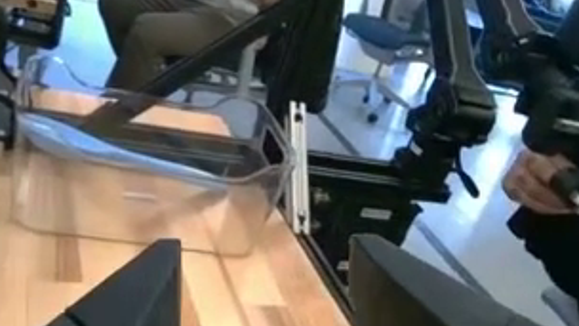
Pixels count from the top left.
Distance between the point at (427,269) and the point at (319,77) please
1. 44 centimeters
2. 65 centimeters
2
For the point at (204,189) and the point at (463,208), whose distance to the camera is larger?
1. the point at (204,189)
2. the point at (463,208)
2
What's the z-distance of the point at (164,317) from the camera?
1. 4 centimeters
2. 2 centimeters
3. 8 centimeters
4. 16 centimeters
3
Which lies at a shorter distance from the camera: the point at (206,180) or the point at (319,77)?
1. the point at (319,77)
2. the point at (206,180)
2
